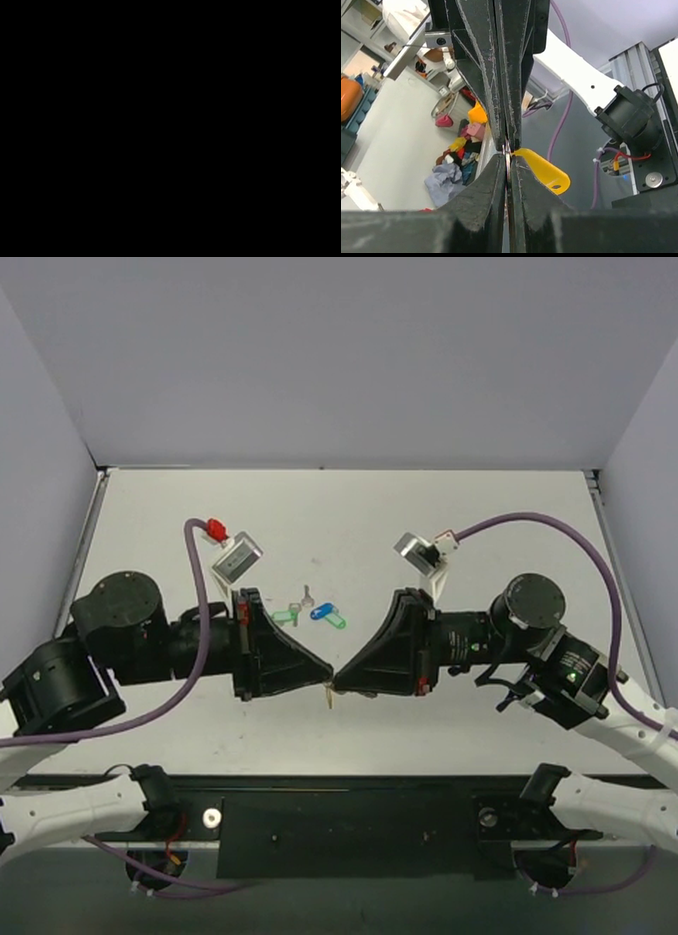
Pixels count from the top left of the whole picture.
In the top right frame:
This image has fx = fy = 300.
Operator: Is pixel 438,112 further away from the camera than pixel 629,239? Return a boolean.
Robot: True
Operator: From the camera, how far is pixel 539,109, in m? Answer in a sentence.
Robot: Its depth is about 0.896 m.
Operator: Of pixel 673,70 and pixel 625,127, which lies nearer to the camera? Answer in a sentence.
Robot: Pixel 625,127 is nearer the lens.
